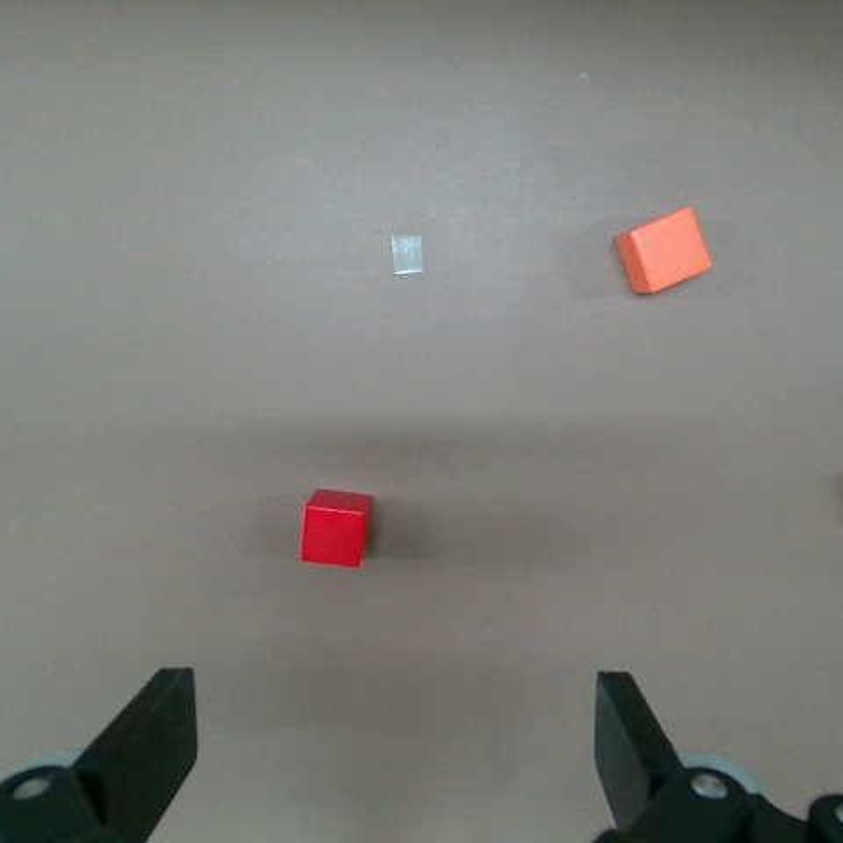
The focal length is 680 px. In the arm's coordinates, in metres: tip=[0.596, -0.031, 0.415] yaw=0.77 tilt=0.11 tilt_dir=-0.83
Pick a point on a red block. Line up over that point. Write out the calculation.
Red block: at (336, 517)
Spot straight below the gripper: (430, 402)
Gap right in the picture: about -0.077 m
Gap up in the picture: about -0.083 m
Picture right, in the arm's axes = (cos(yaw), sin(yaw)) = (cos(0.77), sin(0.77)) = (0.718, 0.696)
Picture up, in the arm's axes = (-sin(yaw), cos(yaw)) = (-0.696, 0.718)
Move = gap right * picture right + gap up * picture up = -0.077 * (0.718, 0.696) + (-0.083) * (-0.696, 0.718) = (0.002, -0.113) m
Goal = tip + move = (0.596, -0.031) + (0.002, -0.113) = (0.598, -0.144) m
Distance to move = sqrt(0.002^2 + (-0.113)^2) = 0.113 m
Lined up before the move (within 0.02 m)? 0.113 >= 0.02, so no
